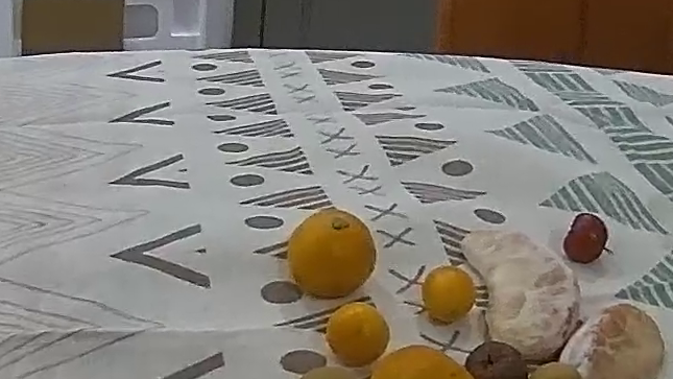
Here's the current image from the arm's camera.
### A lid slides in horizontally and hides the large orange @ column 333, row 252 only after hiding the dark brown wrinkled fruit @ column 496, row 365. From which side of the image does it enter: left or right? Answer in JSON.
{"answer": "right"}

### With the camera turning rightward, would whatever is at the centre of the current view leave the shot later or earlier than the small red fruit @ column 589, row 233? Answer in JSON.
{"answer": "earlier"}

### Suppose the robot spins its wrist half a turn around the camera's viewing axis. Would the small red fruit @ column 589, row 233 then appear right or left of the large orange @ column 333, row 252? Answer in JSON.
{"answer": "left"}

